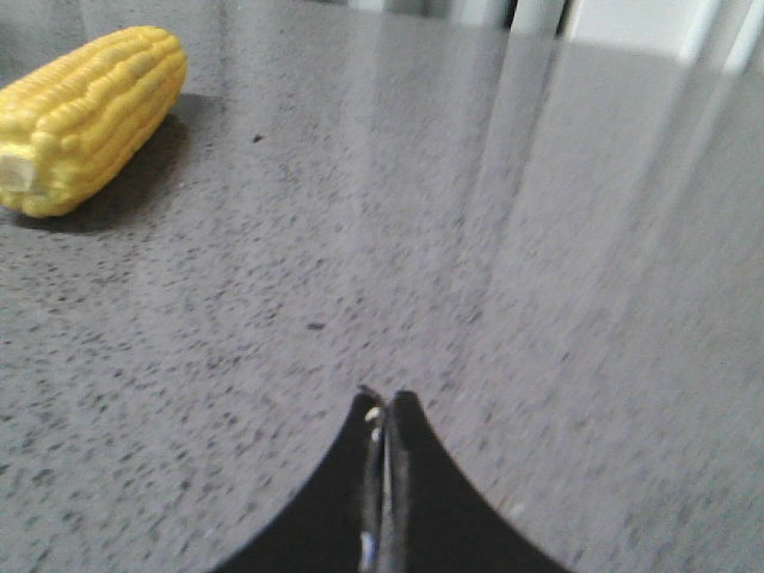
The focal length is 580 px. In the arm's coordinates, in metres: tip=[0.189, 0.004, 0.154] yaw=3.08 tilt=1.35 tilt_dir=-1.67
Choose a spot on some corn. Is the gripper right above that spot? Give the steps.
Corn: pixel (75, 118)
Going straight down, the gripper lands at: (368, 560)
Offset right in the image: about -0.114 m
Offset up in the image: about 0.135 m
Image right, in the arm's axes = (cos(yaw), sin(yaw)) = (cos(3.08), sin(3.08)) = (-0.998, 0.062)
Image up, in the arm's axes = (-sin(yaw), cos(yaw)) = (-0.062, -0.998)
Move = offset right * image right + offset up * image up = -0.114 * (-0.998, 0.062) + 0.135 * (-0.062, -0.998) = (0.105, -0.142) m
Target = tip + move = (0.189, 0.004) + (0.105, -0.142) = (0.294, -0.138) m
Distance to move = sqrt(0.105^2 + (-0.142)^2) = 0.177 m
Lined up (within 0.02 m)? 0.177 >= 0.02, so no
